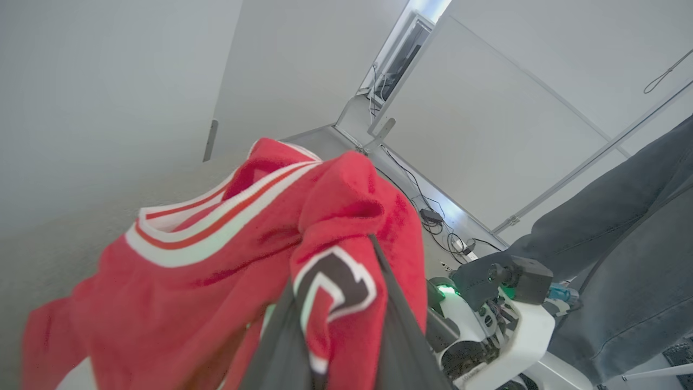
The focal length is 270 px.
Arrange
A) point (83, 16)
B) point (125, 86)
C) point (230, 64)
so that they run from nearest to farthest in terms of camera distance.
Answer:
point (83, 16), point (125, 86), point (230, 64)

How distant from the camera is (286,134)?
990 mm

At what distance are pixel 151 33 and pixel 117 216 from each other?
0.905ft

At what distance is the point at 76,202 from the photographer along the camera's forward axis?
1.459 ft

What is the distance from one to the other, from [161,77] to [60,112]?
6.02 inches

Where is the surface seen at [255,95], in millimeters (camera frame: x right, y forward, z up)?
(-240, 691, 293)

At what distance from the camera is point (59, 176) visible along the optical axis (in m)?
0.392

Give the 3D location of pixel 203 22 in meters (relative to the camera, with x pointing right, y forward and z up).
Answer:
(-0.244, 0.434, 0.313)

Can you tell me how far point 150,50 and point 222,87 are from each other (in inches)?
7.34

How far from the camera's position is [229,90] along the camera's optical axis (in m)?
0.596

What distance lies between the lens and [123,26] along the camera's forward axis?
1.111 feet

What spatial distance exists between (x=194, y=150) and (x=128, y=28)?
0.311 meters

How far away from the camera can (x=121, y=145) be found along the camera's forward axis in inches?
17.94

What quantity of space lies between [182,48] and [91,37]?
13.8 cm

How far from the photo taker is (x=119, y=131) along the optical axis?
0.435 m

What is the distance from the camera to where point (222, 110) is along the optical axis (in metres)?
0.622

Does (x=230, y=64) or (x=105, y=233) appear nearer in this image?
(x=105, y=233)

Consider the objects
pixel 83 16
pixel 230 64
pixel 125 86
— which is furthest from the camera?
pixel 230 64

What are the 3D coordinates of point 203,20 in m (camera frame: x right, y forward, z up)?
(-0.243, 0.433, 0.315)

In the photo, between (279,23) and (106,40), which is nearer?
(106,40)

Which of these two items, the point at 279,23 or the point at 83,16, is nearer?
the point at 83,16

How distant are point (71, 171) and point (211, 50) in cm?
31.5

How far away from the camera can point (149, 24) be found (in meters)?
0.365
